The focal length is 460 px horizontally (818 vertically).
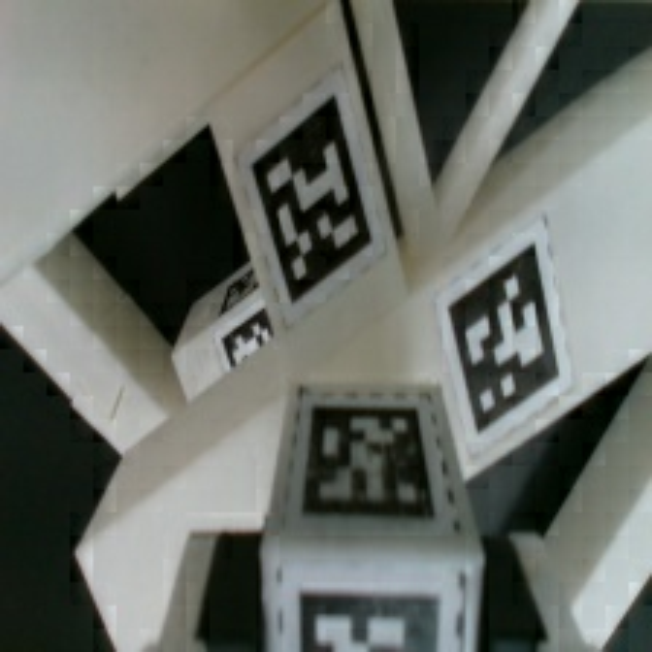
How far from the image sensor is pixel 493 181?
12.8cm

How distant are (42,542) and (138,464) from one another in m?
0.12

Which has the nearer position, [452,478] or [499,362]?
[452,478]

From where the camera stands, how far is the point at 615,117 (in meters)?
0.11

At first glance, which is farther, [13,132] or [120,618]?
[120,618]

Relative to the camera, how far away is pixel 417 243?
0.387ft

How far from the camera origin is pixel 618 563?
0.20m

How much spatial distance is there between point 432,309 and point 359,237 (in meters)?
0.02

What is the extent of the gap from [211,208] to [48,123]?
0.10 meters

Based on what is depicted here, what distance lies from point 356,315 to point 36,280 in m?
0.12

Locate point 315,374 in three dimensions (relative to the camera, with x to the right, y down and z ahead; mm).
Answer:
(-4, 8, 115)

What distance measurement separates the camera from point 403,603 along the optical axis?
65 millimetres

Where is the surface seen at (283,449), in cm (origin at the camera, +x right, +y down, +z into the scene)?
(-0.8, 1.2, 7.7)

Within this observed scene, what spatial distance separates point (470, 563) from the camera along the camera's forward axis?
64 millimetres

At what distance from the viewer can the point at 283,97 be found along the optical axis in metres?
0.10

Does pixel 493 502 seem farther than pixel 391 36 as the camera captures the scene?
Yes

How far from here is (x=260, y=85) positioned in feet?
0.34

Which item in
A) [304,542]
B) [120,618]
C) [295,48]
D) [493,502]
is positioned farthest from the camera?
[493,502]

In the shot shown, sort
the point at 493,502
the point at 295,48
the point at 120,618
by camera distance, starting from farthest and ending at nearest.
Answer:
the point at 493,502 > the point at 120,618 > the point at 295,48

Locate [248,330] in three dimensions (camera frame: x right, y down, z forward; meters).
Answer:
(-0.032, 0.002, 0.181)

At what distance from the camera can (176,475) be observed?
0.12 meters

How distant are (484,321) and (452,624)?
5.6 centimetres

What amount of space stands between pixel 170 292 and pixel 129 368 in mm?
34
